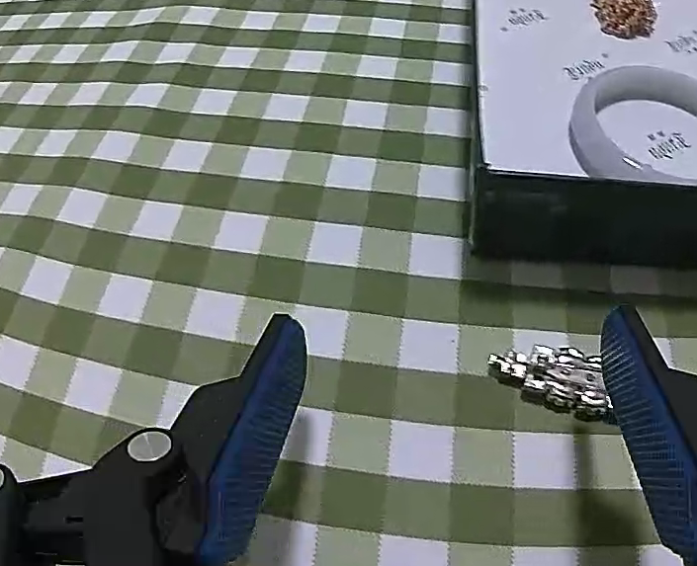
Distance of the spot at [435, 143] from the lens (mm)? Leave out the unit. 198
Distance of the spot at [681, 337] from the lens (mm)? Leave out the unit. 149
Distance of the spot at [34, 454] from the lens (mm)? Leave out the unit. 141
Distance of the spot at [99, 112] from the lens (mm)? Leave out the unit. 218
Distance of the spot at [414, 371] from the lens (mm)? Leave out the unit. 152
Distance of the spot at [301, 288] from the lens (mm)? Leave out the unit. 168
